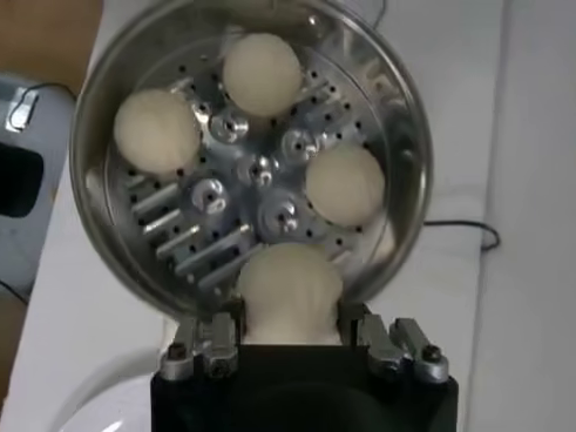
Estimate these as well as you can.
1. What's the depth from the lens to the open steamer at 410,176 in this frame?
around 34.0 cm
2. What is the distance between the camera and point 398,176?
around 35.7 cm
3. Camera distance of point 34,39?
around 124.7 cm
